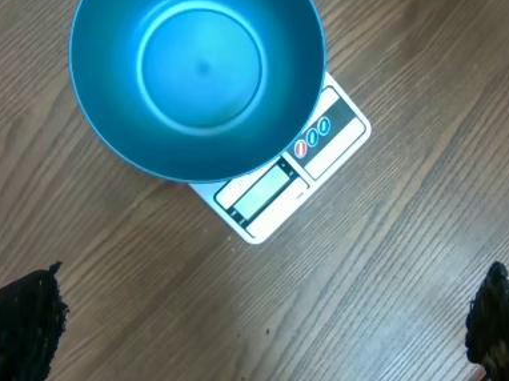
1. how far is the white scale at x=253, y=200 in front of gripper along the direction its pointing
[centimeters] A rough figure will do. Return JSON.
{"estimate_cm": 24}
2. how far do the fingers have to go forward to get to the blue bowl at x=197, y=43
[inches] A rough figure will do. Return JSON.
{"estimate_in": 11}
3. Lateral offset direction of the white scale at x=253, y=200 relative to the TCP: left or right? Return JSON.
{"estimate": "left"}
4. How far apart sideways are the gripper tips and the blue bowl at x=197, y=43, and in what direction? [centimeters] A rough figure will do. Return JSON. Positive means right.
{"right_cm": -6}
